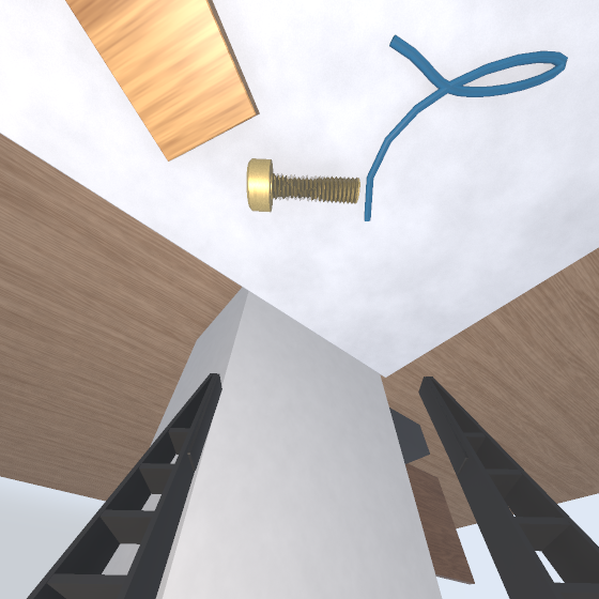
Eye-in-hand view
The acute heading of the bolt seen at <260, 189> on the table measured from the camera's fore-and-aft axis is 88 deg.
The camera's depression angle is 53 deg.
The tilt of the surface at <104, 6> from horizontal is 0 deg.
